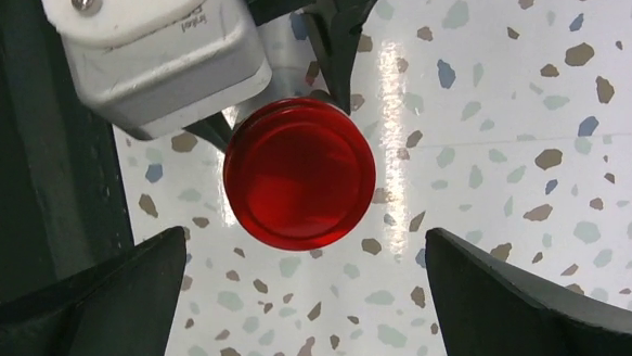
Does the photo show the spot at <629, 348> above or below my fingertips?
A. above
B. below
B. below
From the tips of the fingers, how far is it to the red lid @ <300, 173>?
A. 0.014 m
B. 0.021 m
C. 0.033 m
C. 0.033 m
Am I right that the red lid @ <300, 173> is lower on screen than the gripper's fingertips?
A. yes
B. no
B. no
